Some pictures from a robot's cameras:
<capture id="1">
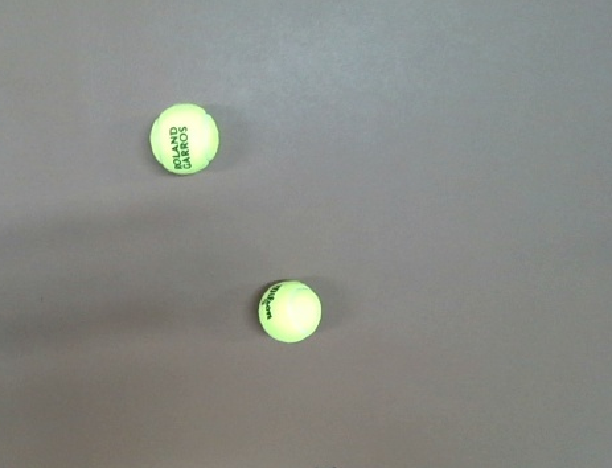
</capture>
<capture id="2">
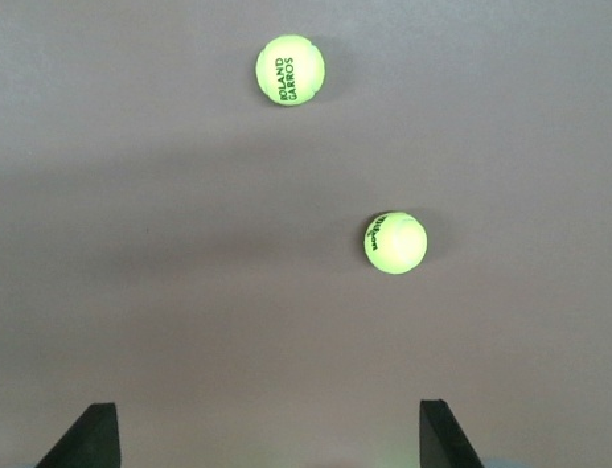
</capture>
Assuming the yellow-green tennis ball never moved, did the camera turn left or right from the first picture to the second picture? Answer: Left
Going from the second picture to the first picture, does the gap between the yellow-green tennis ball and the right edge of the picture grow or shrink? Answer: Grow
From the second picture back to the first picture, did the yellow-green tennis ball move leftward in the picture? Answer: Yes
